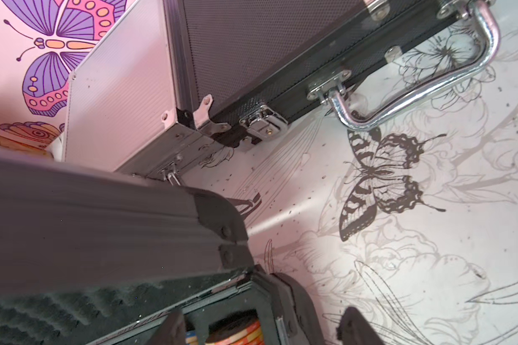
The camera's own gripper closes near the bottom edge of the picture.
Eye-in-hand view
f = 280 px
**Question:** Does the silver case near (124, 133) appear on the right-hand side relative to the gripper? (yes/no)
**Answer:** no

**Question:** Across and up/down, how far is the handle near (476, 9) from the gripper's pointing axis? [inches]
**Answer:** right: 5.0 in, up: 3.5 in

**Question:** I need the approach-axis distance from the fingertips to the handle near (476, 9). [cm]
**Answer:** 12.8 cm

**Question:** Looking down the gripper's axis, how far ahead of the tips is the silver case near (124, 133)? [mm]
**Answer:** 207 mm

